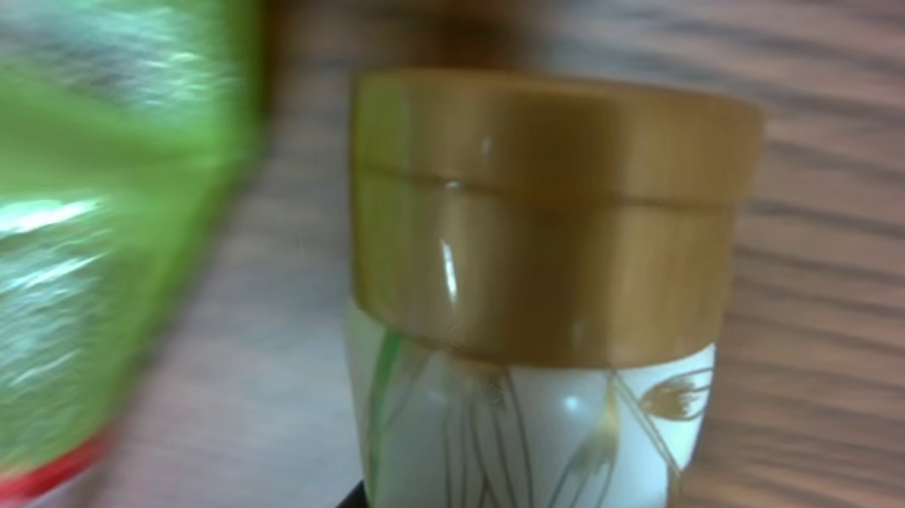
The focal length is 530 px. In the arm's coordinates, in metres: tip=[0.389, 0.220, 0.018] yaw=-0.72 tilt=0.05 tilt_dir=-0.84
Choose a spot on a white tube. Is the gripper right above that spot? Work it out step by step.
White tube: at (528, 466)
Where the gripper would land: (493, 401)
Gap right in the picture: about 0.003 m
Gap up in the picture: about 0.024 m, after correcting for the viewing angle (in raw pixels, the point is below the landing spot)
Picture right, in the arm's axes = (cos(yaw), sin(yaw)) = (cos(-0.72), sin(-0.72)) = (0.752, -0.659)
Picture up, in the arm's axes = (-sin(yaw), cos(yaw)) = (0.659, 0.752)
Move = gap right * picture right + gap up * picture up = 0.003 * (0.752, -0.659) + 0.024 * (0.659, 0.752) = (0.018, 0.016) m
Target = tip + move = (0.389, 0.220) + (0.018, 0.016) = (0.407, 0.236) m
Length of the move = sqrt(0.018^2 + 0.016^2) = 0.024 m
Lined up (within 0.02 m)? 0.024 >= 0.02, so no
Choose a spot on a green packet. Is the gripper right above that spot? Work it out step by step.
Green packet: at (100, 242)
Where the gripper would land: (493, 401)
Gap right in the picture: about -0.074 m
Gap up in the picture: about 0.037 m
Picture right, in the arm's axes = (cos(yaw), sin(yaw)) = (cos(-0.72), sin(-0.72)) = (0.752, -0.659)
Picture up, in the arm's axes = (-sin(yaw), cos(yaw)) = (0.659, 0.752)
Move = gap right * picture right + gap up * picture up = -0.074 * (0.752, -0.659) + 0.037 * (0.659, 0.752) = (-0.031, 0.077) m
Target = tip + move = (0.389, 0.220) + (-0.031, 0.077) = (0.358, 0.297) m
Length of the move = sqrt((-0.031)^2 + 0.077^2) = 0.083 m
Lined up (within 0.02 m)? 0.083 >= 0.02, so no
